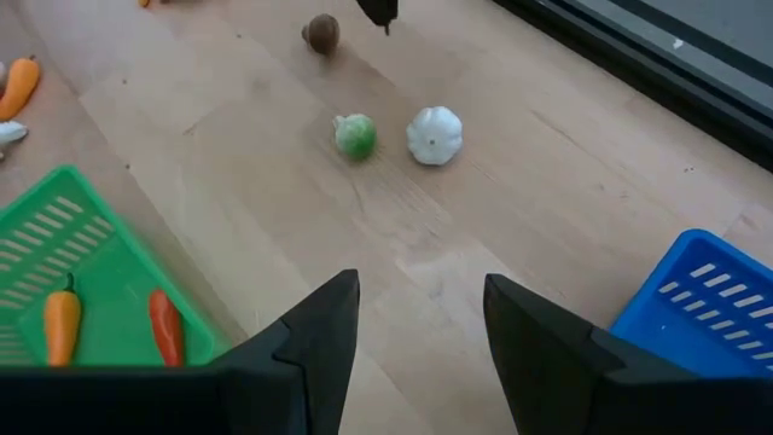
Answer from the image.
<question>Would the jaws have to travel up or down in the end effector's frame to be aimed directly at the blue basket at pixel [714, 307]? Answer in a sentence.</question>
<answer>To aim directly at the blue basket at pixel [714, 307], the end effector must shift, in its own frame, down.</answer>
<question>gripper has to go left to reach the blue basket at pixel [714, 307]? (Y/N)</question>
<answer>N</answer>
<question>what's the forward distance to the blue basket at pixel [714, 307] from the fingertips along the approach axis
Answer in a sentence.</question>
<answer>The gripper's remaining advance to be level with the blue basket at pixel [714, 307] is 70 mm.</answer>
